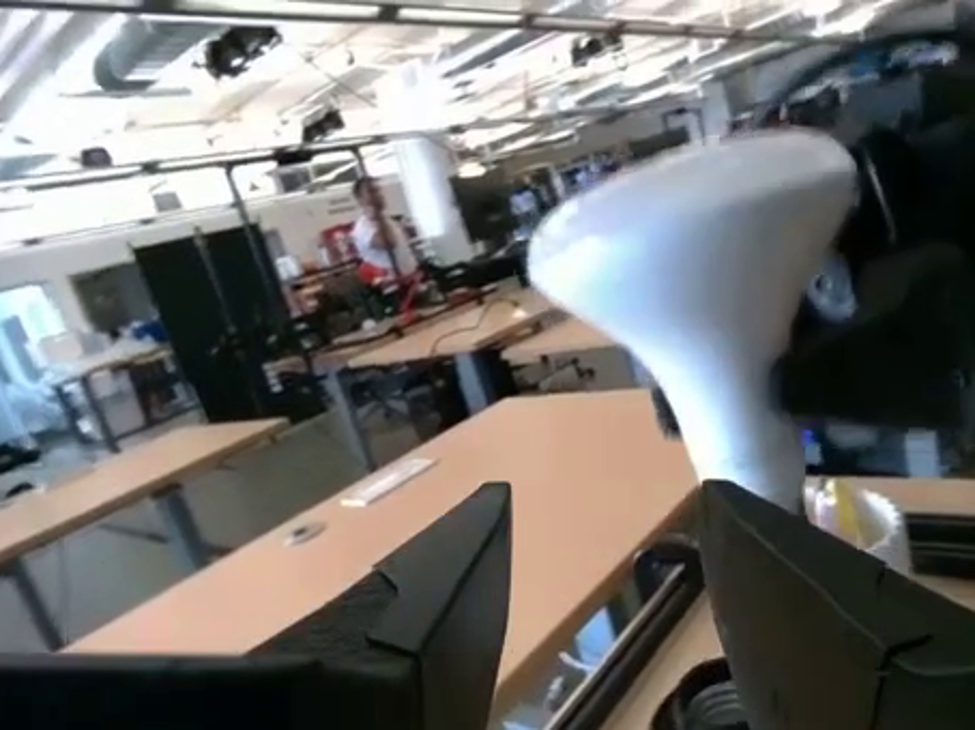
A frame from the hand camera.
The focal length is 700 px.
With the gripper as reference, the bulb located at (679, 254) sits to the right.
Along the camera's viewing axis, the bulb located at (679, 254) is 7.1 inches out.
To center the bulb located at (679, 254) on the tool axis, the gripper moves 0.9 inches right and 1.1 inches up.
